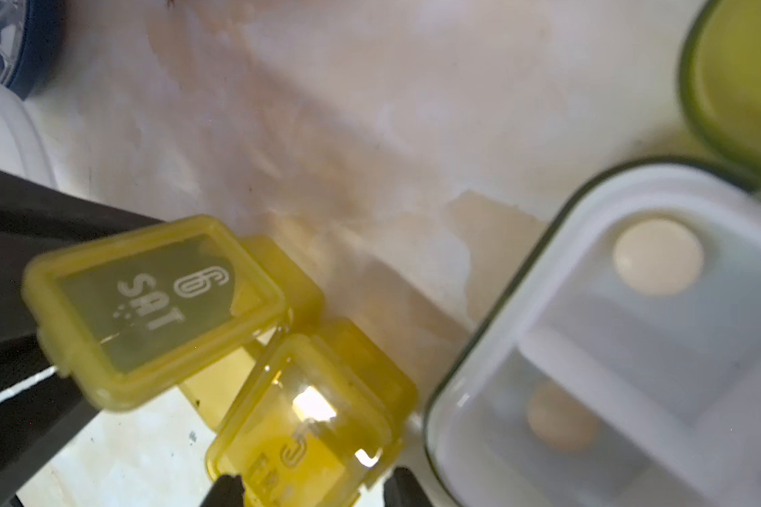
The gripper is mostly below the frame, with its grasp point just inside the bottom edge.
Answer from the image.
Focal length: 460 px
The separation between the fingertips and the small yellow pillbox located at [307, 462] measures 0.01 meters.
